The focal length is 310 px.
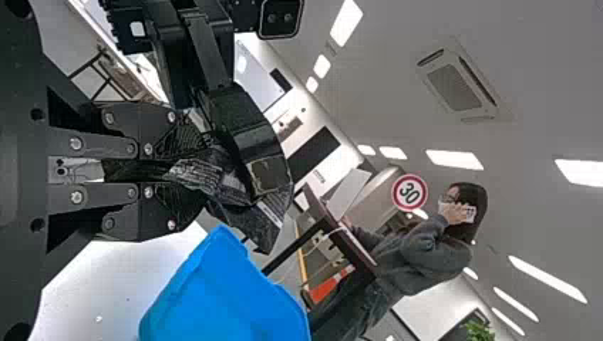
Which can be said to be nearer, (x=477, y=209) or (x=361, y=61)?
(x=477, y=209)

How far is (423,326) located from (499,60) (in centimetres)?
694.4

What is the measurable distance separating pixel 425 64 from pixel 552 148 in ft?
4.513

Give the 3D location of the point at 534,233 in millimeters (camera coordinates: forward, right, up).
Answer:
(3899, 2899, -825)

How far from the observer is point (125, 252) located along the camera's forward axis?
0.431 metres

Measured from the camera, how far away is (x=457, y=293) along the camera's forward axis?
7.450m

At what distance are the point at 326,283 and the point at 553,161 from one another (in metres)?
2.479

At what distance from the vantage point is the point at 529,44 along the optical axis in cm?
208.6

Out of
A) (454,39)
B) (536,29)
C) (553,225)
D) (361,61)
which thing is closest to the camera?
(536,29)

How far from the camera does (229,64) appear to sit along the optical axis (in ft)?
0.808

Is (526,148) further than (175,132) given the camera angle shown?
Yes

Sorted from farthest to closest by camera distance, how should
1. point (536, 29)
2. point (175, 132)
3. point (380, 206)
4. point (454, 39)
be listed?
point (380, 206) > point (454, 39) > point (536, 29) > point (175, 132)

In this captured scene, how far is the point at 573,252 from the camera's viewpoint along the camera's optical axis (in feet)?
11.491

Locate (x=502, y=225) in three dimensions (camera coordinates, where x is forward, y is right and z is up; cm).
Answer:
(441.0, 282.4, -80.9)

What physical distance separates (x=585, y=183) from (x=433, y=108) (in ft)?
5.442

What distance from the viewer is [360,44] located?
3.966 m

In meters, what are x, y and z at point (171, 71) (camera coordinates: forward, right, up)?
(0.226, -0.099, 0.072)

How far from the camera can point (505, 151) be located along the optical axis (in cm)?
317.2

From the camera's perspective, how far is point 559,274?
419.5 centimetres

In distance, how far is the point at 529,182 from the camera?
3.214 metres

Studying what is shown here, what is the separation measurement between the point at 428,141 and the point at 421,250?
3460 mm

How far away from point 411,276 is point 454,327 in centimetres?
753.0

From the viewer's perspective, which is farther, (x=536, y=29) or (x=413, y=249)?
(x=536, y=29)
